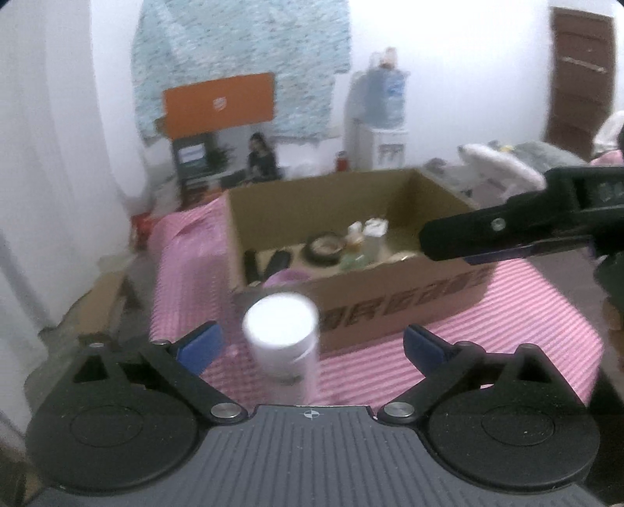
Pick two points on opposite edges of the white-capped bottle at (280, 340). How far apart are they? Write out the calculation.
True size: about 6.7 cm
Endpoints: (280, 293), (280, 382)
Size in the image = 382 - 293 = 89 px
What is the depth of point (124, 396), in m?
0.057
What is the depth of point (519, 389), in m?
0.061
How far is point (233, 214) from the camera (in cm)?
39.5
